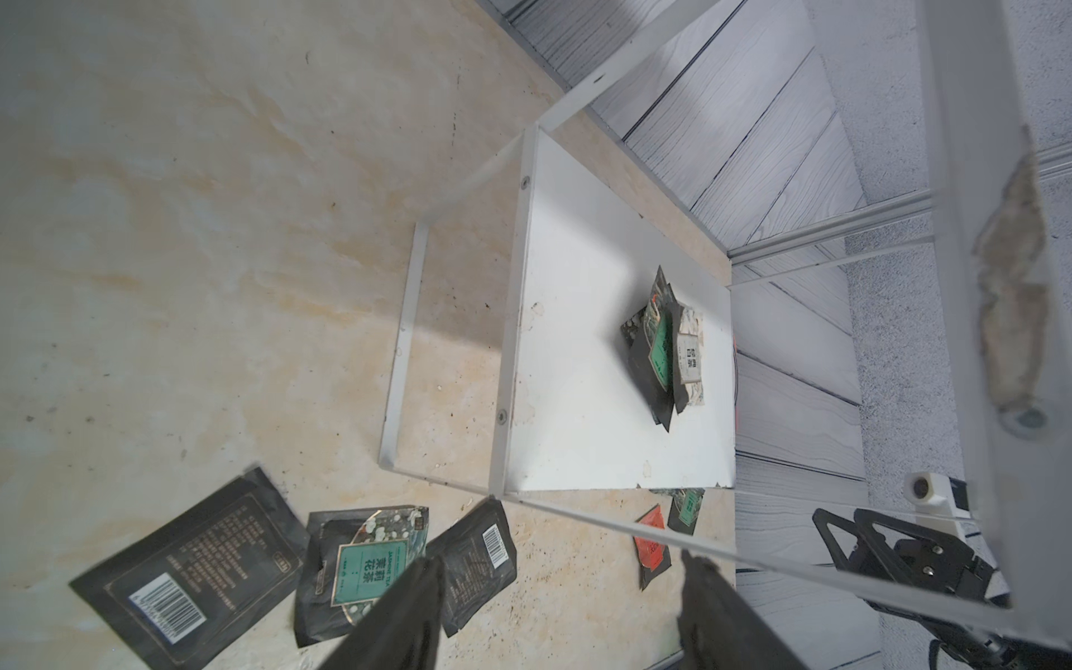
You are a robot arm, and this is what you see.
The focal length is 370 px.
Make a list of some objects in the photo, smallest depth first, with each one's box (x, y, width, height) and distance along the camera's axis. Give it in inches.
1. black snack packet: [70, 468, 238, 202], 8.4 in
2. black snack packet: [620, 266, 57, 166], 10.2 in
3. black snack packet: [294, 506, 135, 142], 10.3 in
4. black snack packet: [426, 497, 91, 140], 13.5 in
5. black snack packet: [633, 504, 39, 87], 21.1 in
6. black snack packet: [666, 488, 39, 47], 24.3 in

